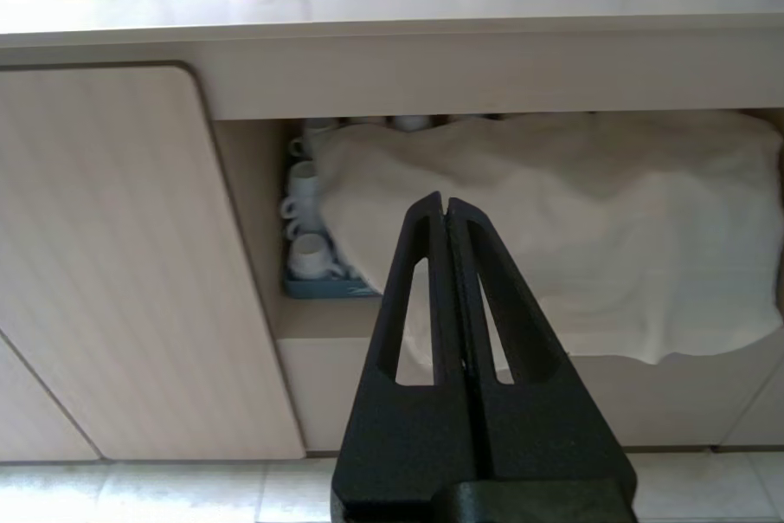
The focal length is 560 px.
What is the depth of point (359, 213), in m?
0.846
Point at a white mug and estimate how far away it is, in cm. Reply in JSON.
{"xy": [297, 148], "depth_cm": 95.0}
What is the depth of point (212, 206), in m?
0.672
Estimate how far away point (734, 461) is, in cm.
109.6
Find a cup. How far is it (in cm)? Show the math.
Location: (312, 265)
Edge pixels: (288, 256), (333, 256)
Span in the image = 333 - 288 = 45 px
True span ≈ 7.4 cm
Depth = focal length · true span / span in the image = 560 · 7.4 / 45 = 92.1 cm
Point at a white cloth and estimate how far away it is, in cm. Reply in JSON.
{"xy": [627, 198], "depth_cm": 80.3}
